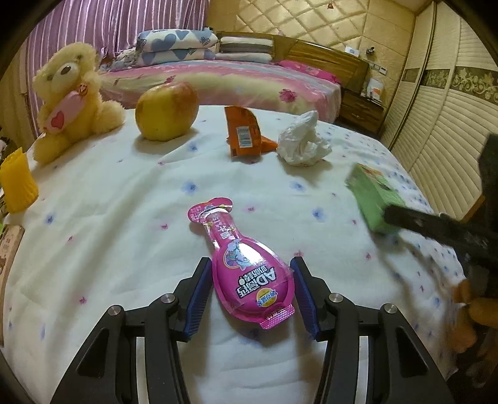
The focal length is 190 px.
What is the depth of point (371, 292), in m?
0.129
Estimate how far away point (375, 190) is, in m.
0.163
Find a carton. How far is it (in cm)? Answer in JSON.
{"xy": [370, 195], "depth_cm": 17.2}
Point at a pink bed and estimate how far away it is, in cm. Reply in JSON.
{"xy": [233, 78], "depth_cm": 57.4}
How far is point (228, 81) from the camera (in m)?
0.573
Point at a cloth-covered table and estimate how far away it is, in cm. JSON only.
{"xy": [108, 218], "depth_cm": 13.2}
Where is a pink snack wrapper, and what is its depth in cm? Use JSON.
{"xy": [246, 264], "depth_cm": 10.8}
